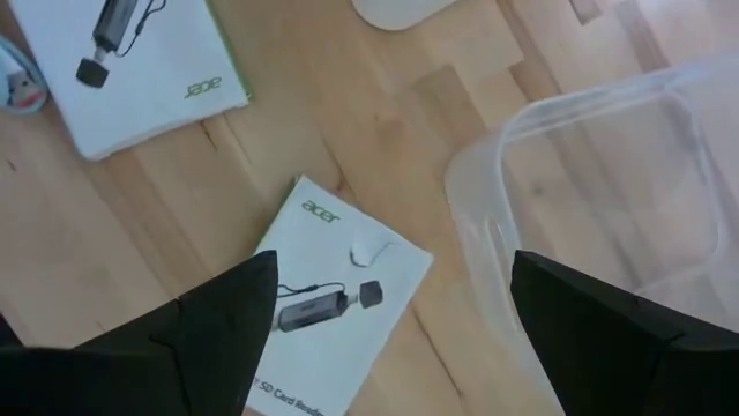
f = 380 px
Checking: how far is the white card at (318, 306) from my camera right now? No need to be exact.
Roughly 20 cm
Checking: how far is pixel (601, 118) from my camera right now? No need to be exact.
Roughly 23 cm
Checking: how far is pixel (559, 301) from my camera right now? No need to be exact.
Roughly 9 cm
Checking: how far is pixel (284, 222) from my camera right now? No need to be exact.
Roughly 19 cm
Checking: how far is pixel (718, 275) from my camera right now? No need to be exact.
Roughly 25 cm
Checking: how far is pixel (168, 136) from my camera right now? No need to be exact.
Roughly 20 cm
